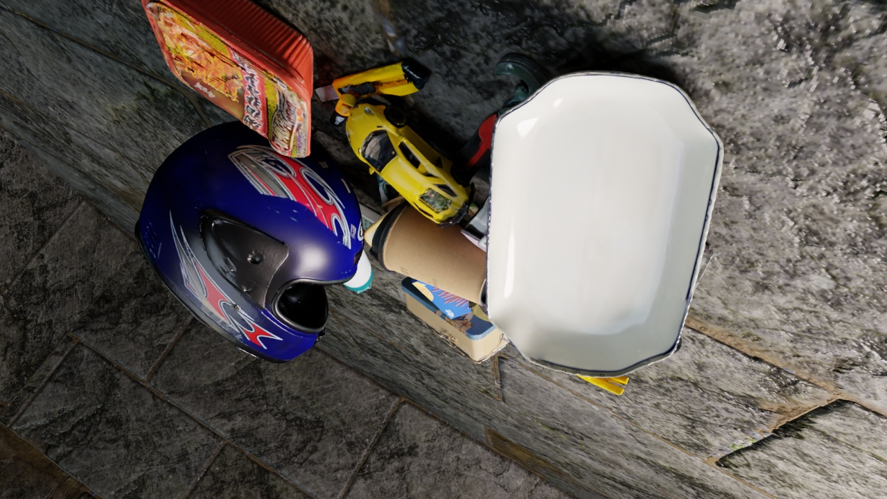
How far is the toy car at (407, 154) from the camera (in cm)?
63.9
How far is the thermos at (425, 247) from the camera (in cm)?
70.6
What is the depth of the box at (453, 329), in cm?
91.7
